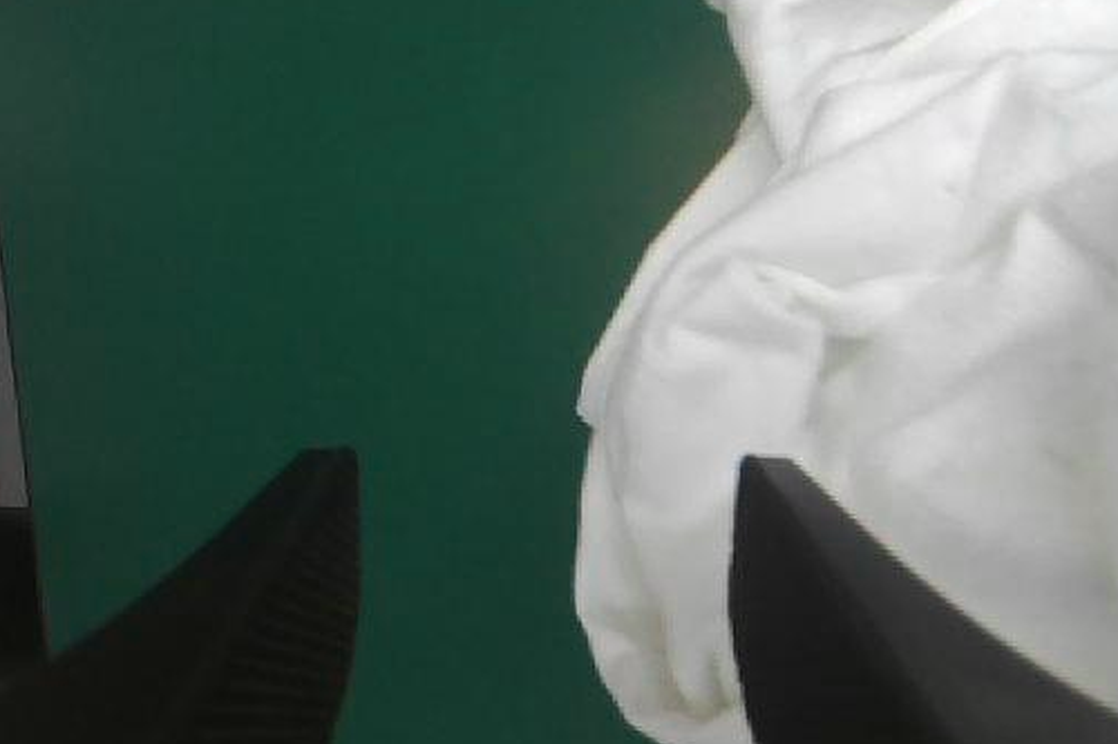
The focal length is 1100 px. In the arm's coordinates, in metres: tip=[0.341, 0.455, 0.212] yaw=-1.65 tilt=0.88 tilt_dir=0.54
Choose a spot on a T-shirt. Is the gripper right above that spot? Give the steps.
T-shirt: at (935, 246)
Where the gripper would land: (889, 570)
Gap right in the image ≈ 0.019 m
Gap up in the image ≈ 0.060 m
Image right, in the arm's axes = (cos(yaw), sin(yaw)) = (cos(-1.65), sin(-1.65)) = (-0.079, -0.997)
Image up, in the arm's axes = (-sin(yaw), cos(yaw)) = (0.997, -0.079)
Move = gap right × image right + gap up × image up = 0.019 × (-0.079, -0.997) + 0.060 × (0.997, -0.079) = (0.058, -0.024) m
New position = tip + move = (0.341, 0.455) + (0.058, -0.024) = (0.399, 0.431) m
Length of the move = √(0.058² + (-0.024)²) = 0.063 m
Lined up (within 0.02 m)? 0.063 ≥ 0.02, so no
